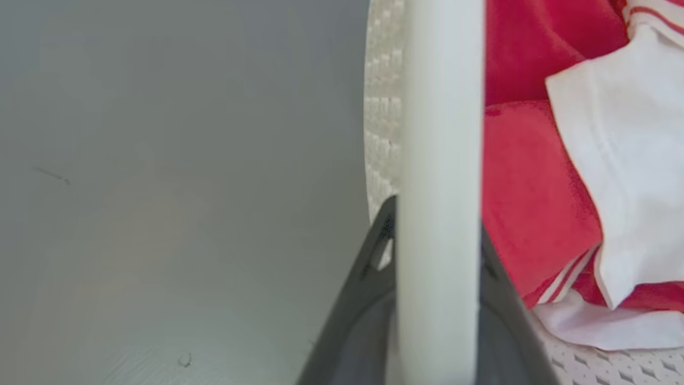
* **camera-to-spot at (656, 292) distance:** 18 centimeters.
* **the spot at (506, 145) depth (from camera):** 15 centimeters.
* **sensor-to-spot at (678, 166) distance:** 15 centimeters.
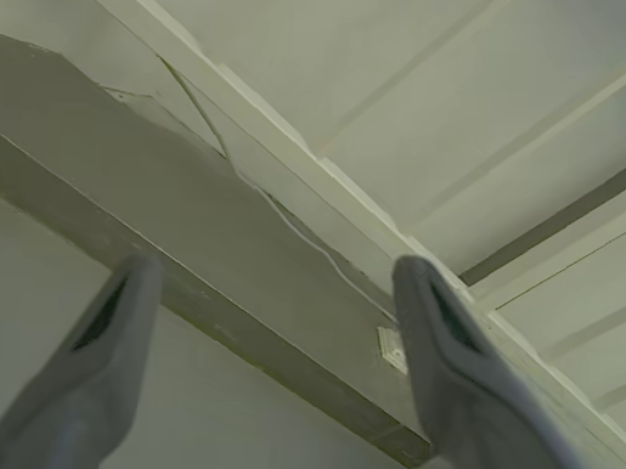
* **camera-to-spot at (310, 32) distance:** 95 centimeters.
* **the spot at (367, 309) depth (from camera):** 108 centimeters.
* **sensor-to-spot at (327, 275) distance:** 104 centimeters.
